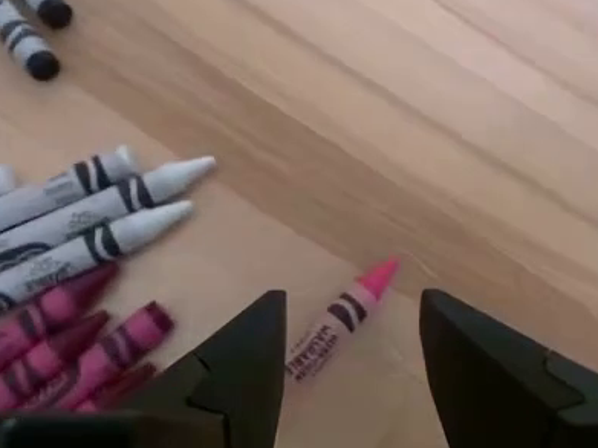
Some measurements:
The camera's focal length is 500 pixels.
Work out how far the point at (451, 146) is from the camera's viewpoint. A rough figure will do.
About 142 mm
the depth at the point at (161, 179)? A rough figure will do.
About 125 mm
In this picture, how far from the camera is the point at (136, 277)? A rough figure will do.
About 123 mm
